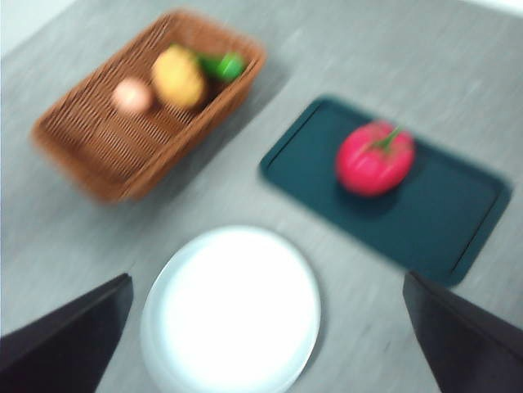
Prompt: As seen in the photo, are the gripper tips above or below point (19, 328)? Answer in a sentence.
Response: In the photo, the gripper tips are above point (19, 328).

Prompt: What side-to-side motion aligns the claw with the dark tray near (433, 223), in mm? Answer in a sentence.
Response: Laterally, the dark tray near (433, 223) lies away from the gripper tips by 186 millimeters right.

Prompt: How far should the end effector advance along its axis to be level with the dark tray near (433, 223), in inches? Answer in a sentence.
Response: The gripper's remaining advance to be level with the dark tray near (433, 223) is 10.8 inches.

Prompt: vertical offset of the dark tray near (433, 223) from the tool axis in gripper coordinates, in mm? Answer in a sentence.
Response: The up/down move of the end effector in its own frame that lines it up with the dark tray near (433, 223) is 108 millimeters down.

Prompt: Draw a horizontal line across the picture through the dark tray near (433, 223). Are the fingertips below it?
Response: Yes.

